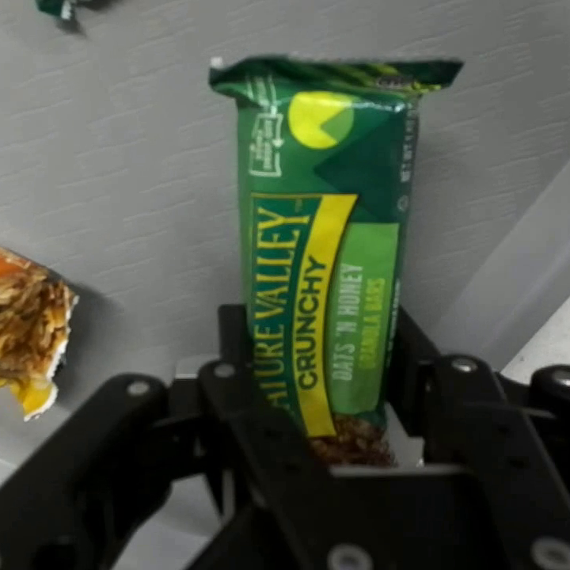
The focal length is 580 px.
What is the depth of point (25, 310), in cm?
17.8
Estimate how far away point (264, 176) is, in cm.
12.3
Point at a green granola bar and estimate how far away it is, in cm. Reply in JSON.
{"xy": [327, 197], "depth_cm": 12.3}
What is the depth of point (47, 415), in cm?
22.2
